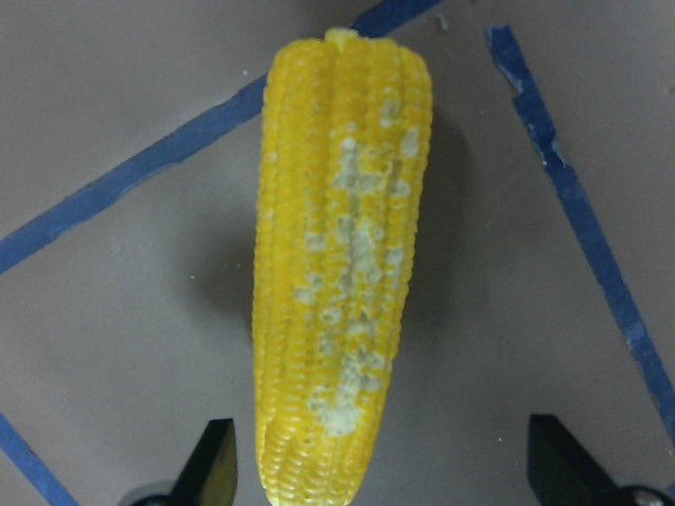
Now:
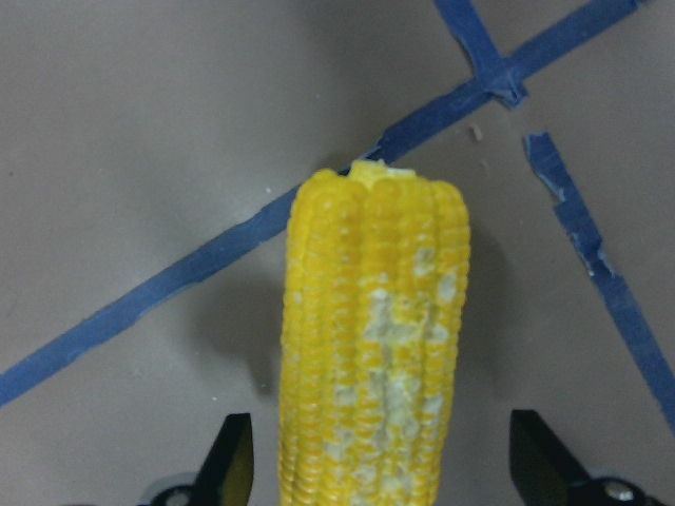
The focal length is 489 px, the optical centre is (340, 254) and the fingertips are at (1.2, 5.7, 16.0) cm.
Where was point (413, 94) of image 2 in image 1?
out of view
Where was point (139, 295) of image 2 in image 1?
[121, 174]
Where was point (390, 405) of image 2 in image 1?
[356, 253]
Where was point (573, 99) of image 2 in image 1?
out of view
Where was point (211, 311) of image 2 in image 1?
[189, 191]
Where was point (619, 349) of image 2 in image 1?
[568, 236]
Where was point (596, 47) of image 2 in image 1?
out of view
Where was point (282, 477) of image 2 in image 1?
[255, 333]
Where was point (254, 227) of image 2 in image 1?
[231, 109]
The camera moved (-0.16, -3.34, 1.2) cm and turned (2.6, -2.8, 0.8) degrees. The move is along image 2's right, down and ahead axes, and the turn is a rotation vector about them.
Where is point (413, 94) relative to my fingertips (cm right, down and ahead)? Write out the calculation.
In image 1: out of view, so can't triangulate
Estimated depth ≈ 15.7 cm
Right of the camera = (x - centre x) * depth / focal length = (413 - 340) * 15.7 / 489 = 2.3 cm
Down from the camera = (y - centre y) * depth / focal length = (94 - 254) * 15.7 / 489 = -5.1 cm
From the fingertips = (right, down, depth) - fingertips = (2.3, -5.1, 15.7) - (1.2, 5.7, 16.0) = (1.1, -10.8, -0.3) cm
Would the fingertips close on that exact spot? no
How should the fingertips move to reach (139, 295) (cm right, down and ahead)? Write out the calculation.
In image 1: (121, 174)
Lens distortion: small
With the camera's turn undone = (121, 174) rotated by (-2.6, 2.8, -0.8) degrees = (149, 201)
Shift in y = 201 - 295 = -94 px
Pixels from centre = 201 - 254 = -53 px
Depth = (focal length * move down - pixels from centre * move ahead) / shift = (489 * (-3.34) - (-53) * 1.2) / (-94) = (-1633.26 - (-63.6)) / (-94) = -1569.66 / (-94) = 16.7 cm
Right of the camera = (x - centre x) * depth / focal length = (139 - 340) * 16.7 / 489 = -6.9 cm
Down from the camera = (y - centre y) * depth / focal length = (295 - 254) * 16.7 / 489 = 1.4 cm
From the fingertips = (right, down, depth) - fingertips = (-6.9, 1.4, 16.7) - (1.2, 5.7, 16.0) = (-8.1, -4.3, 0.7) cm
Would the fingertips close on that exact spot? no
